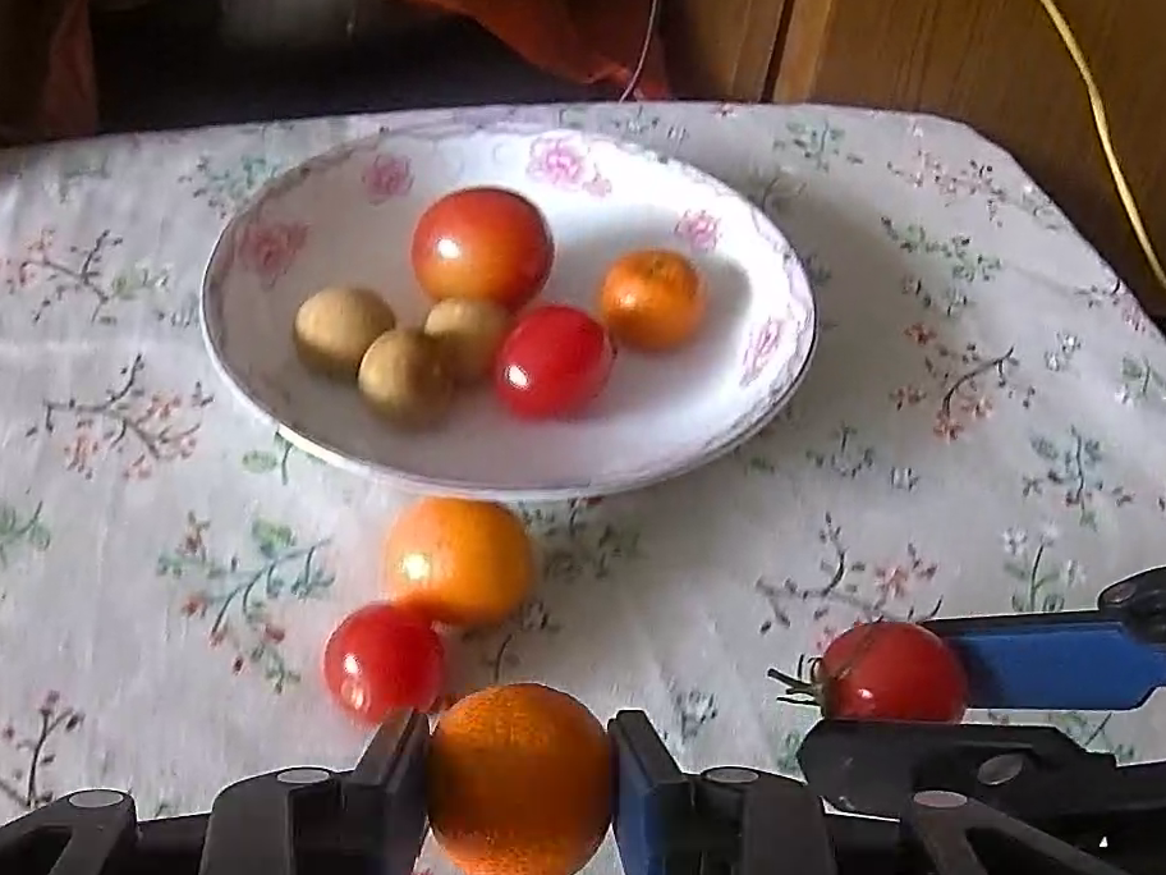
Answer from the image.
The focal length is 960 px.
Input: what depth is the mandarin @ x=515, y=760 at
(Unit: centimeters)
Output: Approximately 13 centimetres.
Input: Let's figure out how wide the red tomato @ x=480, y=241 is. (Unit: centimeters)
Output: About 4 centimetres, judging by the image.
Input: the depth at the red tomato @ x=480, y=241 (centimeters)?
Output: It's roughly 27 centimetres from the lens.
